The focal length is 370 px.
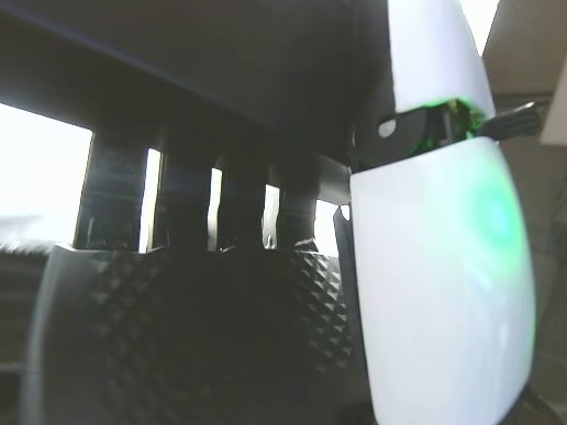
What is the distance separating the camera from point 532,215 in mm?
1696

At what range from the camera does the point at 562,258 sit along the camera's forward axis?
5.611ft

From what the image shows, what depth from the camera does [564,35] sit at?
1.594m

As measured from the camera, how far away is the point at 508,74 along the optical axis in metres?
1.688

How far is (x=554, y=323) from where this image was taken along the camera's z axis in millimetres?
1721

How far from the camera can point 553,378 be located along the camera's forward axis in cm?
171.3

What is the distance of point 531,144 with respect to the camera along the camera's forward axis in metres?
1.668

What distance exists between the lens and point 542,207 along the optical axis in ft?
5.499

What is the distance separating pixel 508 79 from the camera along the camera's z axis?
5.536ft
